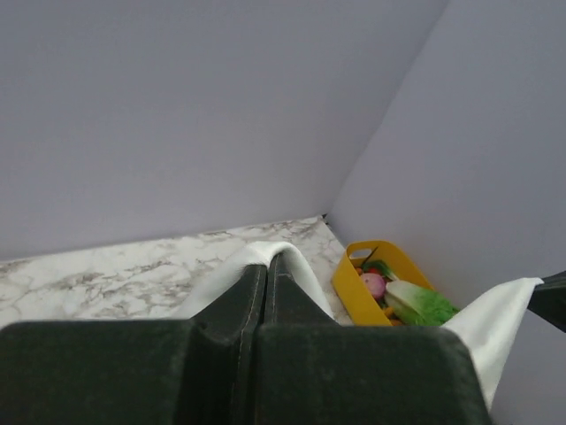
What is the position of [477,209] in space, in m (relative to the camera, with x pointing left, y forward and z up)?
(-0.449, 0.804, 0.017)

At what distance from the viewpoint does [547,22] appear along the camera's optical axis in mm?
651

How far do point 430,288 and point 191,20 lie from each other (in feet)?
2.64

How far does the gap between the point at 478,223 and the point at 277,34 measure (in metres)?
0.61

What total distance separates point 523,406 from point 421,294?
1.093ft

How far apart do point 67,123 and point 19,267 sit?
1.063 ft

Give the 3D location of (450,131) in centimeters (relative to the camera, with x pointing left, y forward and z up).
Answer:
(-39.8, 82.8, 20.5)

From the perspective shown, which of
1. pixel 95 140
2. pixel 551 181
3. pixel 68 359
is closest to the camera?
pixel 68 359

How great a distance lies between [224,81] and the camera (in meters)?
0.65

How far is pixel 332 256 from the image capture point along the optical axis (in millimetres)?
1032

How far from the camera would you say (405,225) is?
964mm

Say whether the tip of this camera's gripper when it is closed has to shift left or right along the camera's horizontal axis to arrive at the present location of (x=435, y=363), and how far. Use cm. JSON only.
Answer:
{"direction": "right", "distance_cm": 2.0}

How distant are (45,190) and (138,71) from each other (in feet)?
0.92

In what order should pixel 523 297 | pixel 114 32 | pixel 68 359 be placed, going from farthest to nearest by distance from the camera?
pixel 114 32, pixel 523 297, pixel 68 359

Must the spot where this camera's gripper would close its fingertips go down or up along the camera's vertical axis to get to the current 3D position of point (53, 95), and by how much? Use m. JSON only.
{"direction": "up", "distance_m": 0.203}

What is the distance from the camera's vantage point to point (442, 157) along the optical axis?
0.85 metres

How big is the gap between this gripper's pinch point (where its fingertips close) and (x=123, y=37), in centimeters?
52.1

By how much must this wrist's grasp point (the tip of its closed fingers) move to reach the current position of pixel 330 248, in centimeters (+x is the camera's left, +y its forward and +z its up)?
(-14.3, 90.6, -7.7)

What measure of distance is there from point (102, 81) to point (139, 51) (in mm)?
76

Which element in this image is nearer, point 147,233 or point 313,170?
point 147,233

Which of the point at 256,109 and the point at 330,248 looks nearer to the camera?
the point at 256,109

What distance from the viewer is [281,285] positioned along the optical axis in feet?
0.34

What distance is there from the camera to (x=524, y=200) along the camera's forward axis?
2.373ft

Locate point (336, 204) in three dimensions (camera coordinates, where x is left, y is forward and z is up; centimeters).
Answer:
(-17.2, 116.4, 3.9)

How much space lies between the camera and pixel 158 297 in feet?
2.40

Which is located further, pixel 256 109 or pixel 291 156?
pixel 291 156

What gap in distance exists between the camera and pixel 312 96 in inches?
30.82
